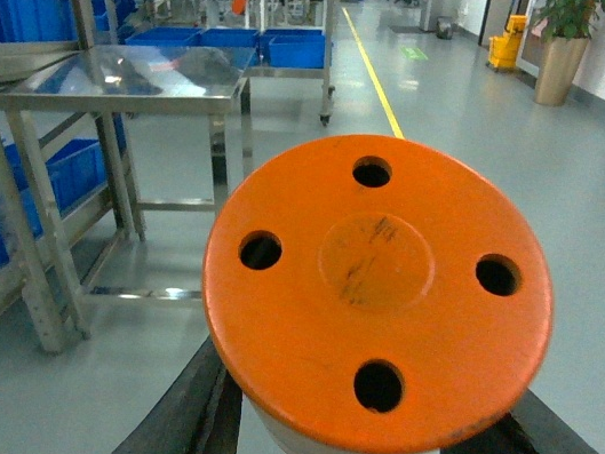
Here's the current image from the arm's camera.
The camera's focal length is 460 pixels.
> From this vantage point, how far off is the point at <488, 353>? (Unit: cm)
Around 6.5 cm.
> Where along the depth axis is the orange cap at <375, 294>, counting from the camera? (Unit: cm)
Depth: 6.5 cm.
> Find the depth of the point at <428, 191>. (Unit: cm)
The depth is 6.7 cm.
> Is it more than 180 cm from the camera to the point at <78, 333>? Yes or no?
no
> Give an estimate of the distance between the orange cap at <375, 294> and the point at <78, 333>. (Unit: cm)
Just about 160.2 cm.
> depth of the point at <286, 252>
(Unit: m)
Around 0.066 m.
